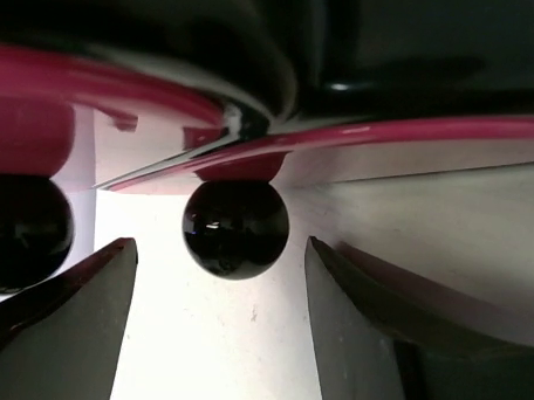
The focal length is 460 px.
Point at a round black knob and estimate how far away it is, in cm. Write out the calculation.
Location: (235, 230)
Endpoints: (183, 230), (288, 230)
Span in pixels = 288 - 183 = 105 px
Real span ≈ 3.0 cm
Depth = focal length · real span / span in pixels = 460 · 3.0 / 105 = 13.1 cm
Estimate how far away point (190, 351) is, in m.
0.269
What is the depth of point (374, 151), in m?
0.081
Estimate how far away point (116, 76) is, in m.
0.047
